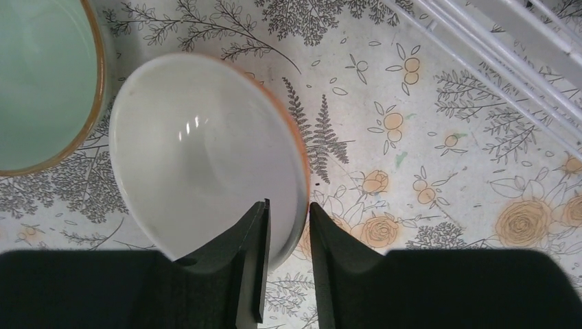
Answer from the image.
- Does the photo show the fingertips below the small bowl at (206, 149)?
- Yes.
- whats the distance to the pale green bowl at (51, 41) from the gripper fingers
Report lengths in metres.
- 0.180 m.
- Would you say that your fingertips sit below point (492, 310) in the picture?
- No.
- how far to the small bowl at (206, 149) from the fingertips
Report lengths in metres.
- 0.075 m.
